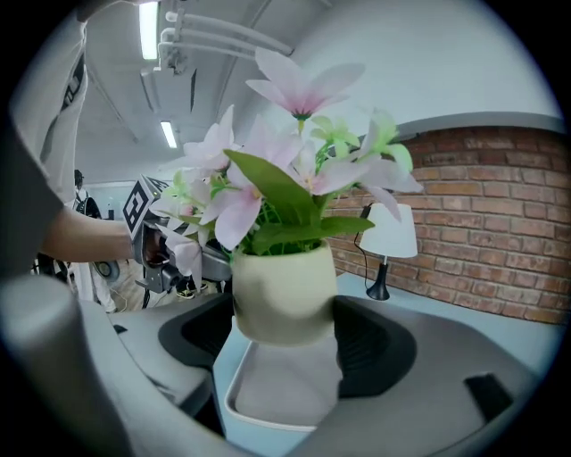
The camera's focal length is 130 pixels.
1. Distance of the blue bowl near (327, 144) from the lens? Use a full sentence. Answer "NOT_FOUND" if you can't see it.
NOT_FOUND
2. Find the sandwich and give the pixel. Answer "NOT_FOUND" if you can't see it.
NOT_FOUND
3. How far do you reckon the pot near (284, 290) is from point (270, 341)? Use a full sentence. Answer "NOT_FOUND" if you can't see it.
As the crow flies, the pot near (284, 290) to point (270, 341) is 3.7 centimeters.
